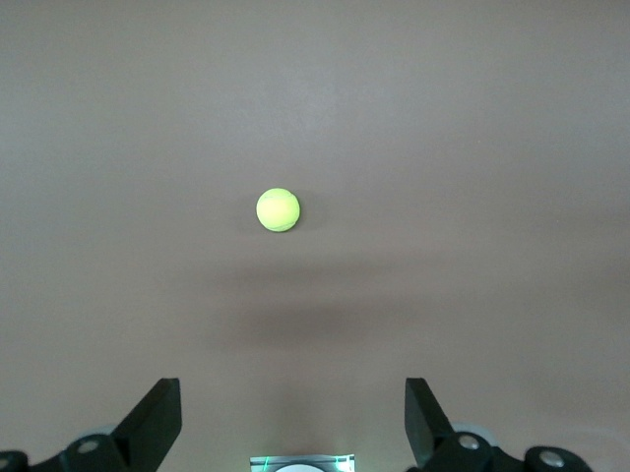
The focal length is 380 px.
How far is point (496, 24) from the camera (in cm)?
55.7
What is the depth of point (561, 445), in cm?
69.2
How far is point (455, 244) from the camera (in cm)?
62.2
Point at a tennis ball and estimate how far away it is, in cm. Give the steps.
Pixel: (278, 209)
Edge pixels: (256, 210), (300, 210)
Span in pixels = 300 − 256 = 44 px
Real span ≈ 6.7 cm
Depth = focal length × real span ÷ span in pixels = 380 × 6.7 ÷ 44 = 57.9 cm
